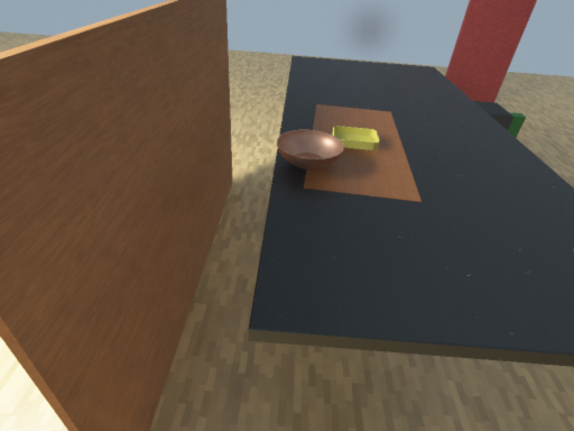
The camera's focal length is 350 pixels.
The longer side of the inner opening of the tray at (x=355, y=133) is 11.3 centimeters.
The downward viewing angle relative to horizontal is 37°.
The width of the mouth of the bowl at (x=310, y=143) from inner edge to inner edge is 14.6 centimeters.
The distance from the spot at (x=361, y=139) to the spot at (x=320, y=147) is 15.2 centimeters.
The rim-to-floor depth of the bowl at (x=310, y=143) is 4.3 centimeters.
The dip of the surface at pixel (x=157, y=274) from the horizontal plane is 90°.
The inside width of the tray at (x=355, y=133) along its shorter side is 8.4 centimeters.
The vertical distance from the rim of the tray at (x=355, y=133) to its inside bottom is 1.9 centimeters.
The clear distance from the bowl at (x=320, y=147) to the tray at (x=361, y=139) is 4.8 centimeters.
